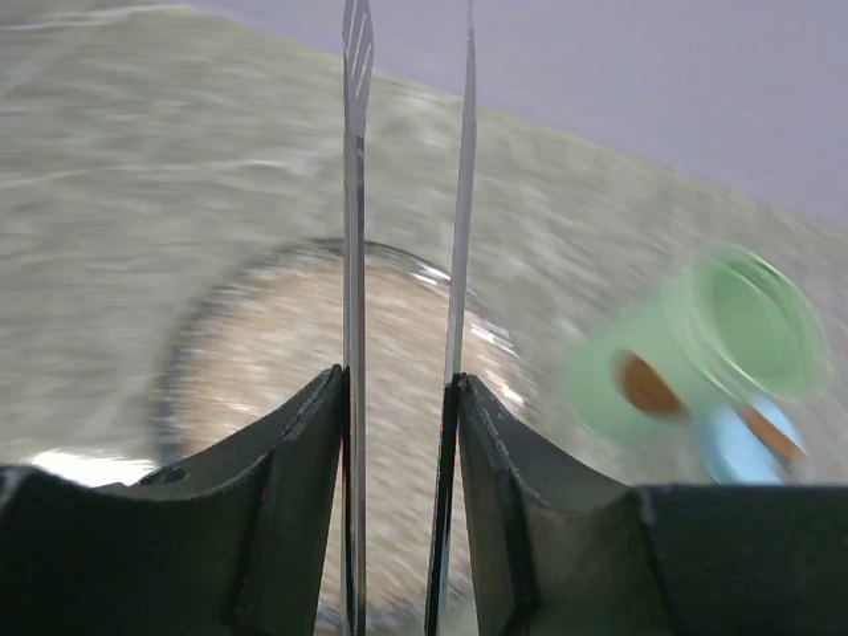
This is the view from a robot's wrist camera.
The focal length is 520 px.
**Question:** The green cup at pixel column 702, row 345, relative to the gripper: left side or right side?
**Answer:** right

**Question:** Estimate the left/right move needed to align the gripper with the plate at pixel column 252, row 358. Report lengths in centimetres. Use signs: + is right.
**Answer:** -11.5

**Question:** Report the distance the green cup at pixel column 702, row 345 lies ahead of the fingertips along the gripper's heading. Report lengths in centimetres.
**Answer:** 11.5

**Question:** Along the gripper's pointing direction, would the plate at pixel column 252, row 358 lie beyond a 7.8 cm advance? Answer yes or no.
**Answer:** Yes

